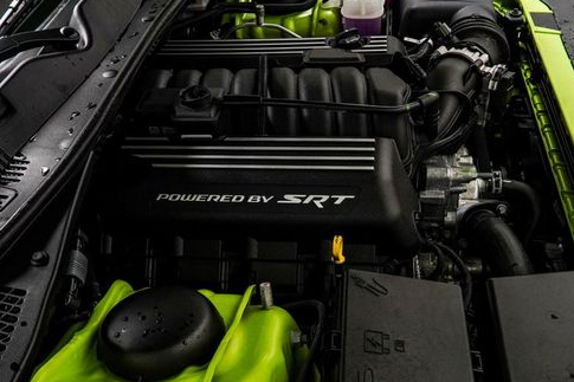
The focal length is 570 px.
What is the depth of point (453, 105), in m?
1.020
